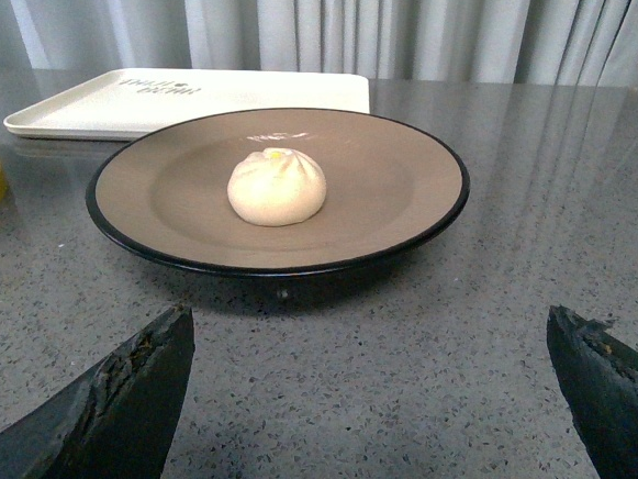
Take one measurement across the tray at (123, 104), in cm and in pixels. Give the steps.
Actual size ≈ 42.2 cm
Edge pixels: (13, 113), (367, 84)
Apparent size = √((367 − 13)² + (113 − 84)²) = 355 px
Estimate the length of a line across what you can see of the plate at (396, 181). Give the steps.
Actual size ≈ 20.8 cm
Edge pixels: (87, 200), (468, 183)
Apparent size = √((468 − 87)² + (200 − 183)²) = 381 px
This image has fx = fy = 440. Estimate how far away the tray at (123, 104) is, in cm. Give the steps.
Depth = focal length × actual size ÷ apparent size = 440 × 42.2 ÷ 355 = 52.3 cm
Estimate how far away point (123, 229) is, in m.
0.21
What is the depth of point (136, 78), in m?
0.65
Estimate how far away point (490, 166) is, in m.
0.40
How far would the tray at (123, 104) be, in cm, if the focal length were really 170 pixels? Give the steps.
Depth = focal length × actual size ÷ apparent size = 170 × 42.2 ÷ 355 = 20.2 cm
